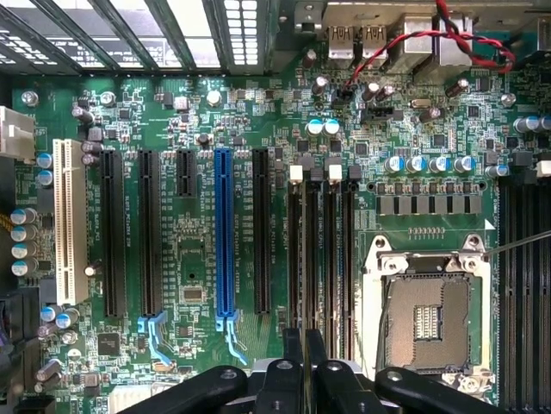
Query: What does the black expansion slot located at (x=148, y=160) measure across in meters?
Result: 0.01
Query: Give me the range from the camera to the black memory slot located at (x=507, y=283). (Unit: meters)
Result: 0.19
